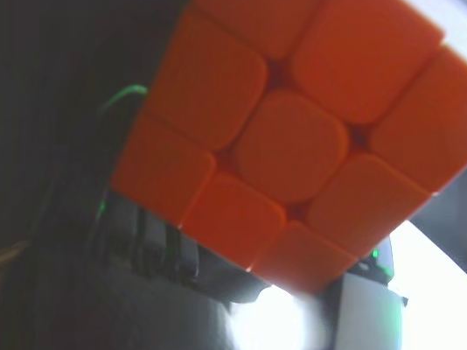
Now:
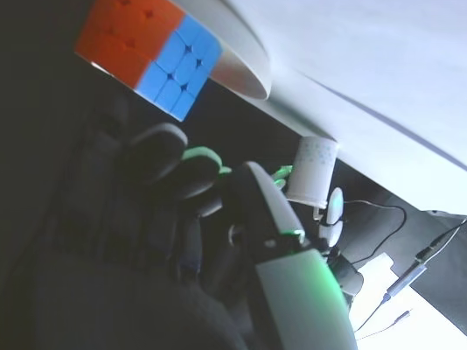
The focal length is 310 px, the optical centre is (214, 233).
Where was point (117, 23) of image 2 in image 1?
out of view
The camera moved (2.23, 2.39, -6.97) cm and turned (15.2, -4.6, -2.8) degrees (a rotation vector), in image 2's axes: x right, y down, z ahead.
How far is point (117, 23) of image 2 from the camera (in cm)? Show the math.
Match in image 1: out of view, so can't triangulate
Depth by eye ≈ 26.6 cm
